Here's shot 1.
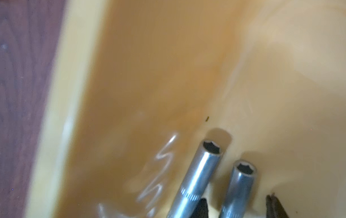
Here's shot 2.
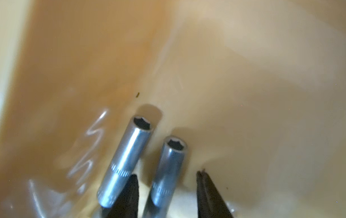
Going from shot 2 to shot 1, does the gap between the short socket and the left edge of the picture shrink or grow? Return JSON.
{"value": "grow"}
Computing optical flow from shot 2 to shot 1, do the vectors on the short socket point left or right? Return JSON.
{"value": "right"}
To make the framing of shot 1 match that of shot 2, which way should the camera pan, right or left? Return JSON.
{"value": "right"}
